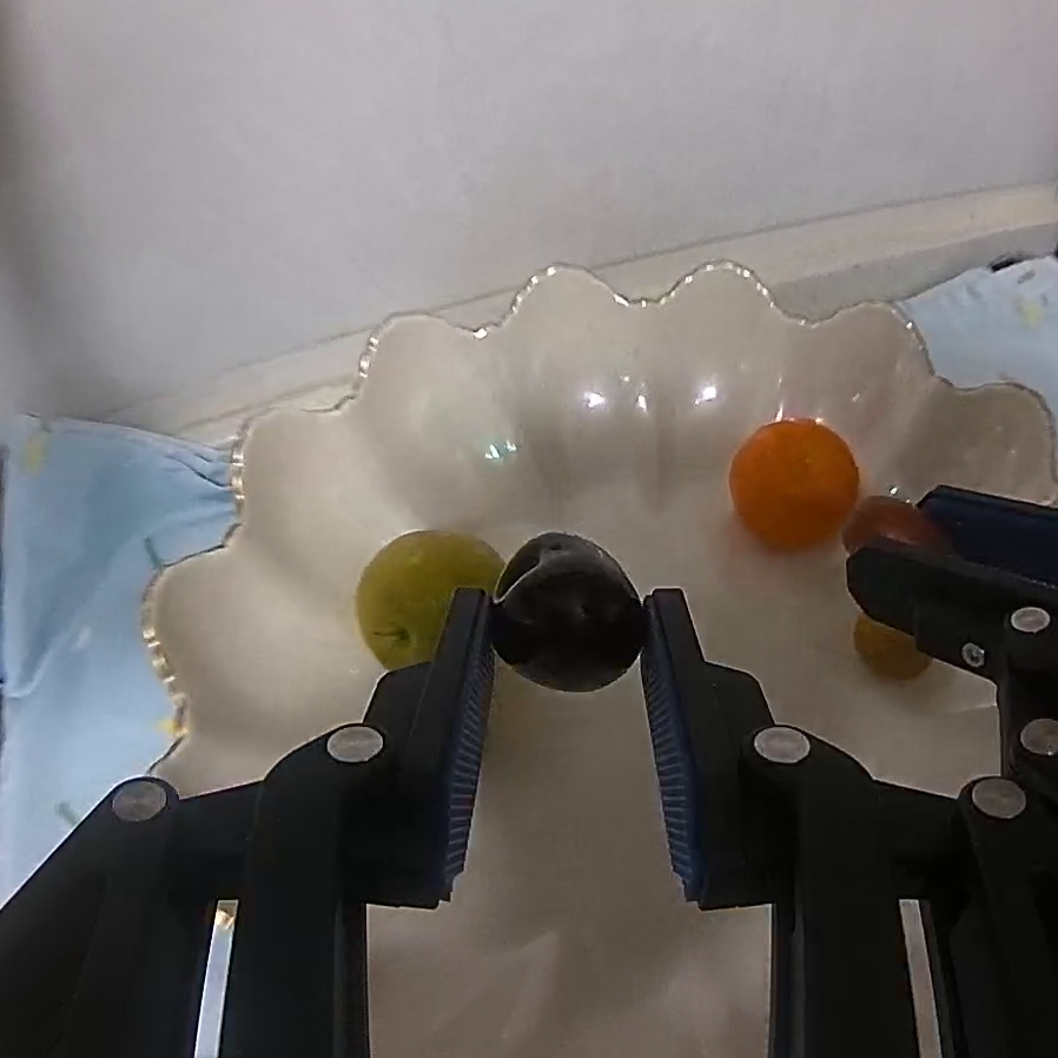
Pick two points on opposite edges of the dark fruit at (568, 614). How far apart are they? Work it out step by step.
Physical size ≈ 2.5 cm
Endpoints: (551, 687), (587, 541)
Size in the image = √((587 - 551)² + (687 - 541)²) = 150 px
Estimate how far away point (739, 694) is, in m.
0.09
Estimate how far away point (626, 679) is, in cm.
21.6
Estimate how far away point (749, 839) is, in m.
0.07
